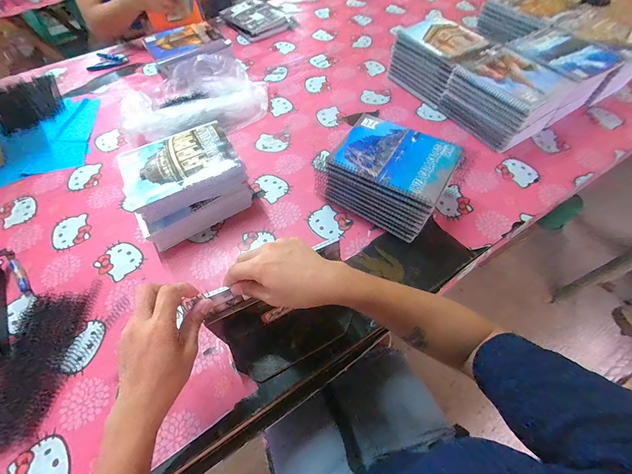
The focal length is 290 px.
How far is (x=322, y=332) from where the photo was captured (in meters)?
0.459

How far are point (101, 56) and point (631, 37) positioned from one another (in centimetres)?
148.8

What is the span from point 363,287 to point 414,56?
0.693m

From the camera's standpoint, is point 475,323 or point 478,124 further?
point 478,124

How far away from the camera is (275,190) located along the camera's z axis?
2.068 ft

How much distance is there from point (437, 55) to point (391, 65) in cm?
14.1

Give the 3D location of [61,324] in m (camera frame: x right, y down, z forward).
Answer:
(-0.425, 0.146, 0.484)

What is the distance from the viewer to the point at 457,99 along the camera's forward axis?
0.696m

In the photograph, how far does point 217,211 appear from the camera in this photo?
0.572 m

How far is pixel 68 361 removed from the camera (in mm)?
456

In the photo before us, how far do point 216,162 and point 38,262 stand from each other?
0.398 metres

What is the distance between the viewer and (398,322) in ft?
1.116

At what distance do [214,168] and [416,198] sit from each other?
0.350 m

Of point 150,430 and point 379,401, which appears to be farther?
point 379,401

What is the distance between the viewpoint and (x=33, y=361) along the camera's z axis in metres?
0.455

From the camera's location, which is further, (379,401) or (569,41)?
(569,41)

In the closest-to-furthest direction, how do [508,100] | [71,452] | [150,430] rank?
[150,430] < [71,452] < [508,100]

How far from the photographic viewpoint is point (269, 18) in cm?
99.9

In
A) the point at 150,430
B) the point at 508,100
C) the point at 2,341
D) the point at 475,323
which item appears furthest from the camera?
the point at 508,100

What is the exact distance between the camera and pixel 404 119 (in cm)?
76.0

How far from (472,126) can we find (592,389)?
62.3cm

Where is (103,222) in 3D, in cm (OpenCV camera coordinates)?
(-44.2, -3.0, 60.3)

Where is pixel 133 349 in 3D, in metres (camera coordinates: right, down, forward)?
(-0.177, 0.109, 0.281)
